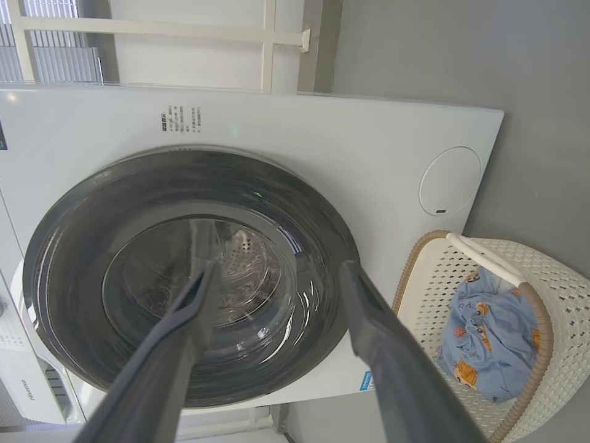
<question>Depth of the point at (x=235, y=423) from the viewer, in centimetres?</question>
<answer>Roughly 171.2 cm.</answer>
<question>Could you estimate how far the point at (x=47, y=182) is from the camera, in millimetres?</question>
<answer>I'd say 324 mm.</answer>
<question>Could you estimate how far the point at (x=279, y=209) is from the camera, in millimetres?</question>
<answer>Looks like 372 mm.</answer>
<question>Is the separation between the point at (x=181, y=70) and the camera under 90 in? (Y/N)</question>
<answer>Y.</answer>
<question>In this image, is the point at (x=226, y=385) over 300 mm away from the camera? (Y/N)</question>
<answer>Y.</answer>
